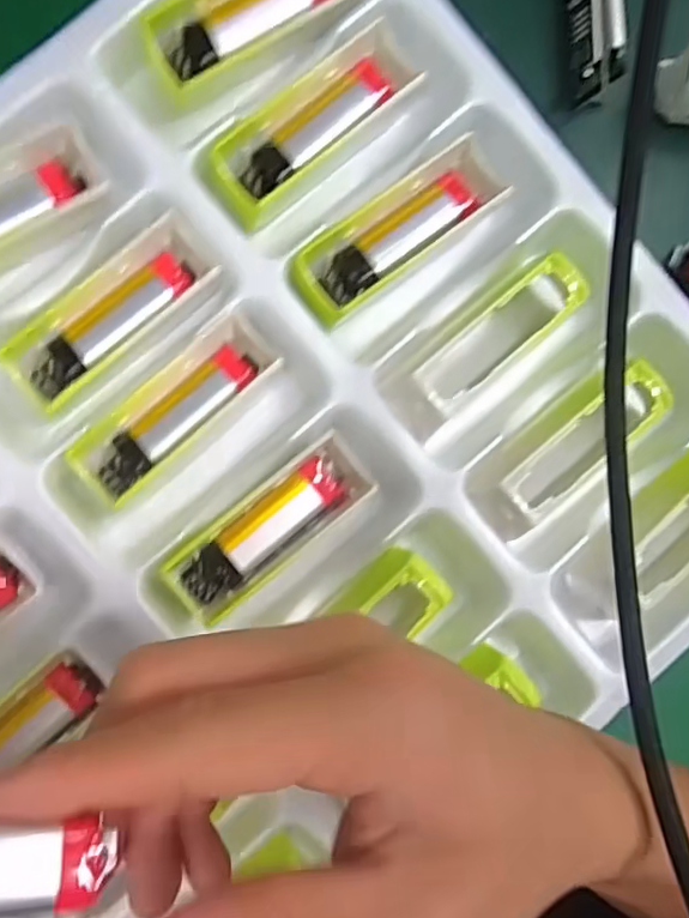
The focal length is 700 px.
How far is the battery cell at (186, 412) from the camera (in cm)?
25.4
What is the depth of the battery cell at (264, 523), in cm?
25.8
